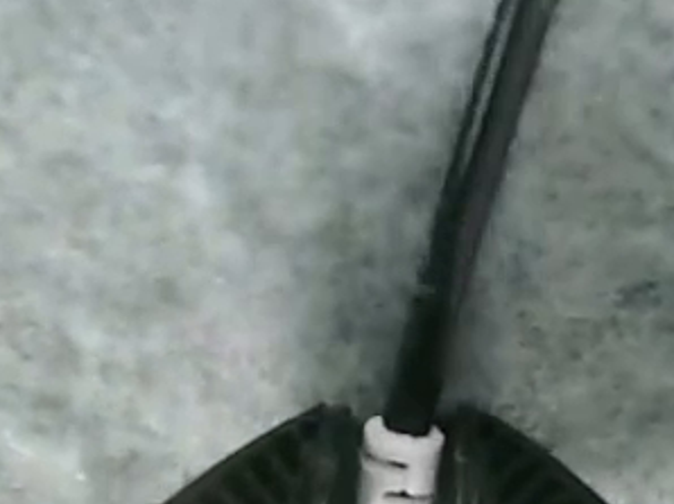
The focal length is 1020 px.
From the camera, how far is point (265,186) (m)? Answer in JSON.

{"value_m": 0.105}

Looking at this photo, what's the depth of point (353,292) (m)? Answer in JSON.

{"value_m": 0.109}

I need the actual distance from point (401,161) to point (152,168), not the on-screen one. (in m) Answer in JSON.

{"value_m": 0.025}

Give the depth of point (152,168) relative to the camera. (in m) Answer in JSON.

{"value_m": 0.106}

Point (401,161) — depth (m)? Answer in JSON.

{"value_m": 0.102}

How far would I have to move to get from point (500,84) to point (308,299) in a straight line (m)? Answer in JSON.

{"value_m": 0.031}

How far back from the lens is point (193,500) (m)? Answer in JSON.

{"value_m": 0.104}

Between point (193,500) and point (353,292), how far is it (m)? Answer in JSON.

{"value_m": 0.027}

